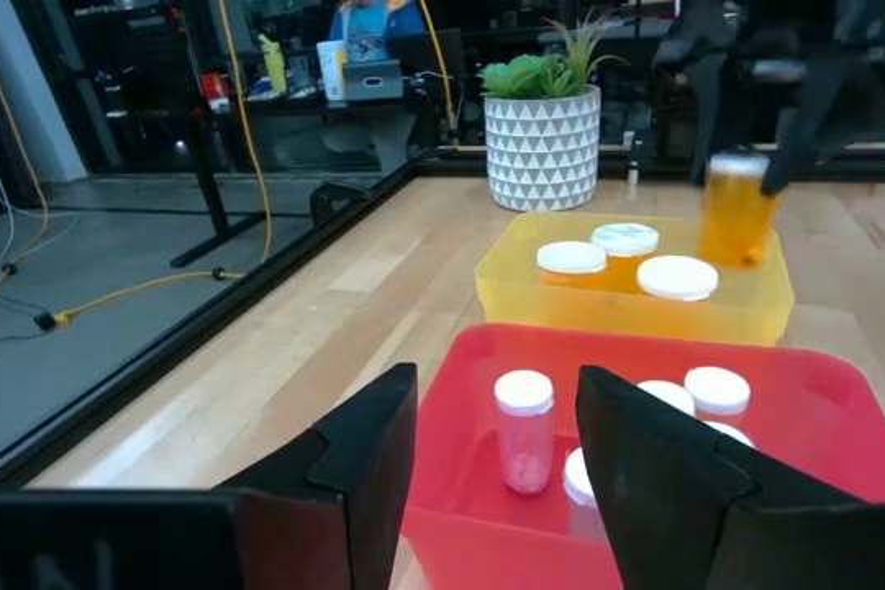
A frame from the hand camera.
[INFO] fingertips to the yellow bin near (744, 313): 22.8 centimetres
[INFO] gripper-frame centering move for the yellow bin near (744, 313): right by 14.7 centimetres, down by 4.8 centimetres
